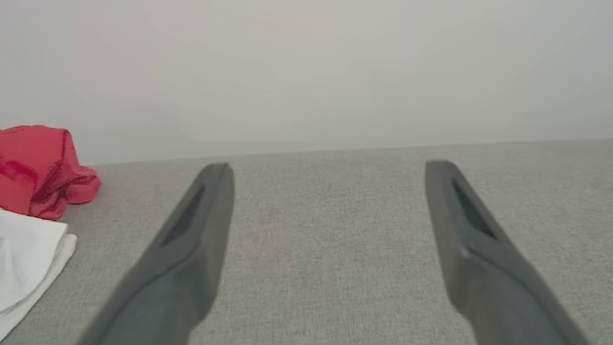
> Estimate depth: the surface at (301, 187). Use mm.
414mm
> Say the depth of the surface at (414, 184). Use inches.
15.8in
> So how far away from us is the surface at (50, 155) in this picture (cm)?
40.2cm
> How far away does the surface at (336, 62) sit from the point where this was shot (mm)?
624mm
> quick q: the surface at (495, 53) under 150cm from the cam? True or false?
true
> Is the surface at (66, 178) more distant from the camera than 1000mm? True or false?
false
